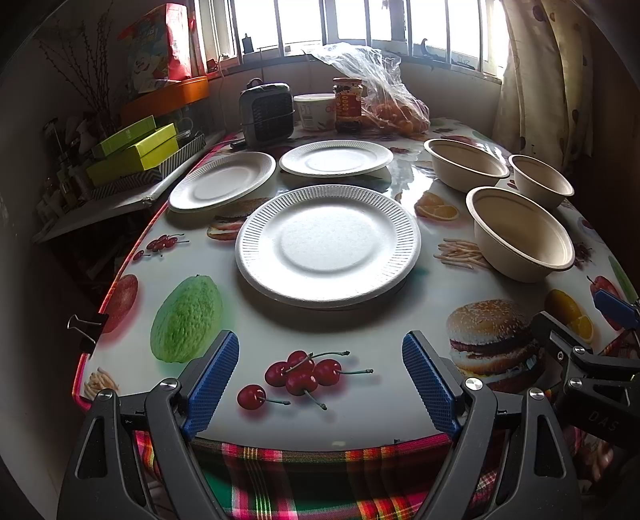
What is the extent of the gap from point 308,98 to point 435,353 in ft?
1.896

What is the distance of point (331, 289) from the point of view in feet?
0.624

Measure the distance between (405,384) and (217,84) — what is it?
922mm

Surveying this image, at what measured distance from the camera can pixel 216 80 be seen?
594mm

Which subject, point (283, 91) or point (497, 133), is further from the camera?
point (497, 133)

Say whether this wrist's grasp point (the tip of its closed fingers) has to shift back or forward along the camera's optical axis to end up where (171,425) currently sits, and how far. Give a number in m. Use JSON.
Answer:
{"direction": "back", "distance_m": 0.081}

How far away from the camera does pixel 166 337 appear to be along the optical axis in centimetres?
17.4

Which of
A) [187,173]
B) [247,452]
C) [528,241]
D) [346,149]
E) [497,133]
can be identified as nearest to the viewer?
[247,452]

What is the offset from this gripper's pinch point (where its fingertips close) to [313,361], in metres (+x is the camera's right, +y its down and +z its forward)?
(-0.003, 0.027, 0.025)

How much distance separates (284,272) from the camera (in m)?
0.210

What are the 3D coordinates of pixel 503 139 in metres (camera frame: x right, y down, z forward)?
(0.673, -0.467, 0.610)

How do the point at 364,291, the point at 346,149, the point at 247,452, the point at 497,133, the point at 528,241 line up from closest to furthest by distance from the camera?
the point at 247,452, the point at 364,291, the point at 528,241, the point at 346,149, the point at 497,133

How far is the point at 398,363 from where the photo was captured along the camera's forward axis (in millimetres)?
148

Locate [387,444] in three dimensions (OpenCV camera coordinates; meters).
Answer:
(0.040, 0.103, 0.113)

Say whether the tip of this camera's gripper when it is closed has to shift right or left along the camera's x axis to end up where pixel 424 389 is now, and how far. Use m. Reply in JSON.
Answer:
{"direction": "right", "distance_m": 0.043}

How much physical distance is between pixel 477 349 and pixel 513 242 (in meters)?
0.157

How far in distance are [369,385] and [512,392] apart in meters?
0.107

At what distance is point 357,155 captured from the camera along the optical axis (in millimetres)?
378

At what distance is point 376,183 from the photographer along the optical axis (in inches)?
12.43

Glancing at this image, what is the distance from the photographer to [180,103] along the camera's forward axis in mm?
498

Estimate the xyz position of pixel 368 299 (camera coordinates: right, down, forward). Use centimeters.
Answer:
(3.9, 2.4, 18.6)

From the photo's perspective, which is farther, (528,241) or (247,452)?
(528,241)

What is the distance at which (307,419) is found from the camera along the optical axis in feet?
0.420

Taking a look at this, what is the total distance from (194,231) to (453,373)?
0.297 meters

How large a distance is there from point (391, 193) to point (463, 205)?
9.8 cm

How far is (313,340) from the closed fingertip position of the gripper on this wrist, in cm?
4.0

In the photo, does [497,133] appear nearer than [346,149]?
No
